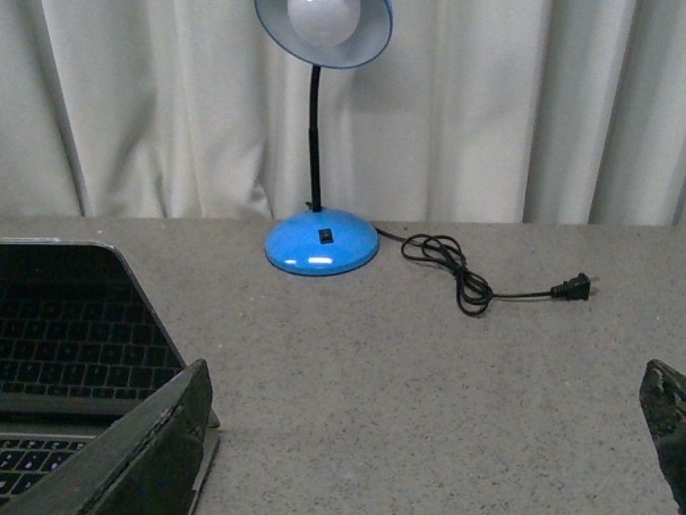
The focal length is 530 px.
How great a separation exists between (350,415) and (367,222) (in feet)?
0.98

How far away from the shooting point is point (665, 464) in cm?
8.9

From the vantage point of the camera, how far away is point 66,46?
24.01 inches

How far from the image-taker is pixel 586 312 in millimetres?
511

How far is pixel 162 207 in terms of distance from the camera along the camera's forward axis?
73.9cm

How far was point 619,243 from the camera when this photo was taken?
24.68 inches

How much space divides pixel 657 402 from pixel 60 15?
0.69 m

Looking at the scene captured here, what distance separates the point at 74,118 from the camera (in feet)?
2.17

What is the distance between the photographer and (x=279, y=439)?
1.302ft

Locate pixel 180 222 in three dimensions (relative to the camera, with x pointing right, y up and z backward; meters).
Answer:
(-0.218, 0.047, -0.717)

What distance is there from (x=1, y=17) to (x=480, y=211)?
610 millimetres

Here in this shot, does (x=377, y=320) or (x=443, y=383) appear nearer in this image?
(x=443, y=383)

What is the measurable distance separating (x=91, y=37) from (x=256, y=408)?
1.549ft

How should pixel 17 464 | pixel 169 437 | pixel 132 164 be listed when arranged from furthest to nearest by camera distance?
pixel 132 164 > pixel 17 464 > pixel 169 437

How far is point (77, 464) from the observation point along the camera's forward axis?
0.07 metres

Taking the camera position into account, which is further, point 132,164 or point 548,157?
point 132,164

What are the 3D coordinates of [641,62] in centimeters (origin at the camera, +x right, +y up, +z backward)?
(35.4, 23.1, -59.7)

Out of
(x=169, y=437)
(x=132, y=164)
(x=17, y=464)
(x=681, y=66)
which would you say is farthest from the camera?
(x=132, y=164)

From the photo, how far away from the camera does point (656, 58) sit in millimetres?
588

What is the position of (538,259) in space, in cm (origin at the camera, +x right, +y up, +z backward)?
(22.8, -0.2, -60.0)

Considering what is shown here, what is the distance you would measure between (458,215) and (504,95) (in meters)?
0.17

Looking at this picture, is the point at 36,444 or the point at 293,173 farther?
the point at 293,173

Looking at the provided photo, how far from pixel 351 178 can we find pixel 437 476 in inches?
15.91
